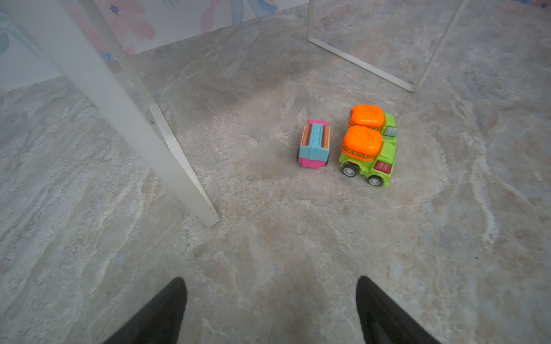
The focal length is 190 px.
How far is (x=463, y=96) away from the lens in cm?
23.6

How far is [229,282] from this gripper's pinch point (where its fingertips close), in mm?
62

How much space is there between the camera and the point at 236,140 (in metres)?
0.22

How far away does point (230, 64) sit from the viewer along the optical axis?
1.054 feet

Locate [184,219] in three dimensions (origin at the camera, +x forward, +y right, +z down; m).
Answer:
(0.173, -0.078, 0.037)

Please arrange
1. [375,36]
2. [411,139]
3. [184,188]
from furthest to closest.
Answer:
[375,36] > [411,139] > [184,188]

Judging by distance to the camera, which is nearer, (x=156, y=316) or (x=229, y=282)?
(x=156, y=316)

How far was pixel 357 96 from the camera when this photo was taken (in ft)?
0.83

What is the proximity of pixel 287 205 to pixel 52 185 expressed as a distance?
253 millimetres

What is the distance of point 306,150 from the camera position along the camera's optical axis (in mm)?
169

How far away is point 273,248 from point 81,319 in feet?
0.47

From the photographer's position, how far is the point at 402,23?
1.175ft

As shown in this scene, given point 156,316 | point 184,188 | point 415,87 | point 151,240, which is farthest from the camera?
point 415,87

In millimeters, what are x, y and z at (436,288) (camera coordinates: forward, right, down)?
(131, 113, 72)

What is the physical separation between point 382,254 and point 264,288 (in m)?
0.09

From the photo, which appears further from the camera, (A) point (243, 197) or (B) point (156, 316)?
(A) point (243, 197)

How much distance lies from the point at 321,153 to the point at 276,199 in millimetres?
55

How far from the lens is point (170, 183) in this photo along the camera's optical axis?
0.361 ft

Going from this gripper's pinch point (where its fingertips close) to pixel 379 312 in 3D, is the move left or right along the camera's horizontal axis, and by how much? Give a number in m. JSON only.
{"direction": "right", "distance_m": 0.043}

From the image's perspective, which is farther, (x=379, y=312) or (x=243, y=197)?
(x=243, y=197)

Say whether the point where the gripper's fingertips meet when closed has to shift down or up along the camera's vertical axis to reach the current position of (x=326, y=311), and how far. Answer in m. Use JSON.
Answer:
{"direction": "down", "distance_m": 0.034}

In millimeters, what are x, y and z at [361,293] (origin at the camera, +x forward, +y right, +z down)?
(89, 42, 51)

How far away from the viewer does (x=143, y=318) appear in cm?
6.8

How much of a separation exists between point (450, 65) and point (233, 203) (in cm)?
35.0

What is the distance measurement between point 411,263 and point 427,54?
31.0 cm

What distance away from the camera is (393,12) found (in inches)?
15.44

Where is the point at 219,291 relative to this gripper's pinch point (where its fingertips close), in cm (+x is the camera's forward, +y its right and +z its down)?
(4.6, -3.7, 2.8)
